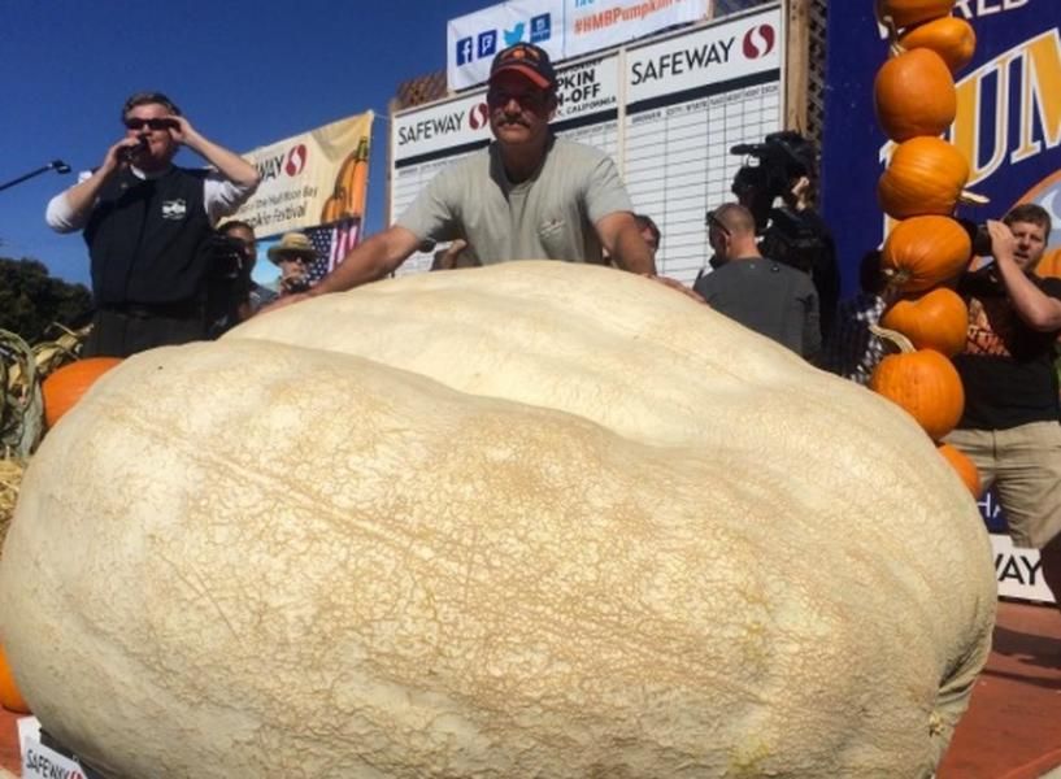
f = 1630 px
To pick up the man wearing cap in crowd at pixel 513,191, how wide is it across? 0.59 m
Need depth of the man wearing cap in crowd at pixel 513,191 from the camera. 4.83 m
